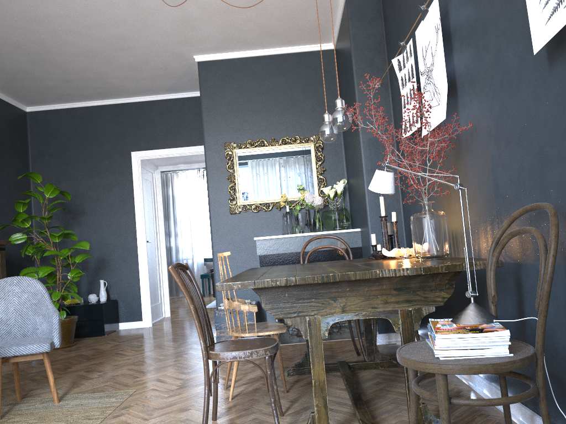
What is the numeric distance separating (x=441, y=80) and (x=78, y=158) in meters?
5.24

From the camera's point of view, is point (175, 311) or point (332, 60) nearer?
point (332, 60)

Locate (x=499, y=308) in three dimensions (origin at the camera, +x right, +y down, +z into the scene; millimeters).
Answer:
(1013, 415, 2295)

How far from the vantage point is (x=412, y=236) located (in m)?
2.48

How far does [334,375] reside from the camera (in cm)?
315

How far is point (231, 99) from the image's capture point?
5.29m

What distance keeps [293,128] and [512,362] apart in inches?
161

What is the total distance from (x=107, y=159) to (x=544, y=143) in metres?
5.71

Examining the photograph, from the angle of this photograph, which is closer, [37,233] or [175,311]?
[37,233]

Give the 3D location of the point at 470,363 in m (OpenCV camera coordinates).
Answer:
(0.56, 0.43, 1.46)

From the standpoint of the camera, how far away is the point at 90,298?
19.7 ft

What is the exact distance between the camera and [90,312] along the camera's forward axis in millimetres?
5791

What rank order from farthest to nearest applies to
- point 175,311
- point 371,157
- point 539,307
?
point 175,311 → point 371,157 → point 539,307

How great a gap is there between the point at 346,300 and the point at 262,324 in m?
1.14

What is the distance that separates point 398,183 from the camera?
161 inches

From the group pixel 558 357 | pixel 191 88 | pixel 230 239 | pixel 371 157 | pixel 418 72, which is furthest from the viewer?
pixel 191 88

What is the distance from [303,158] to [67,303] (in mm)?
3415

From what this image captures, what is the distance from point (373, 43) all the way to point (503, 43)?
229 centimetres

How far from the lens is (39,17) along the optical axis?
4.21 meters

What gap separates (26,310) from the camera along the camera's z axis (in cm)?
322

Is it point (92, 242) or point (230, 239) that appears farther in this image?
point (92, 242)

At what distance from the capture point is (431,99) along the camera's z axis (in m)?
2.74

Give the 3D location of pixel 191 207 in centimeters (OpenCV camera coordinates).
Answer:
(-204, -28, 1096)
